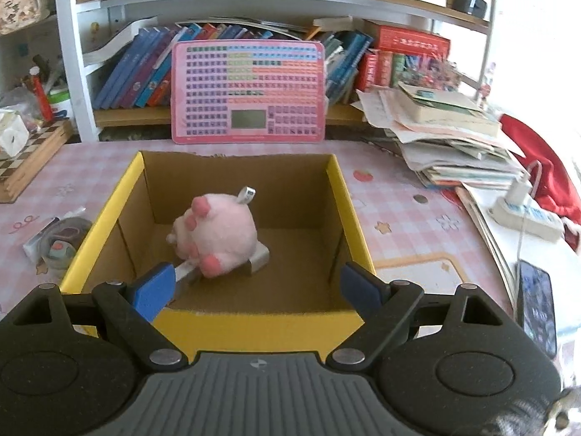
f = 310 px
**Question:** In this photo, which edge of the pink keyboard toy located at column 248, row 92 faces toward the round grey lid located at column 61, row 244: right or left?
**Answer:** Left

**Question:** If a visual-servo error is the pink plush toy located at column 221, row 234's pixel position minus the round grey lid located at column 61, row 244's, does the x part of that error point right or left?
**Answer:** Right

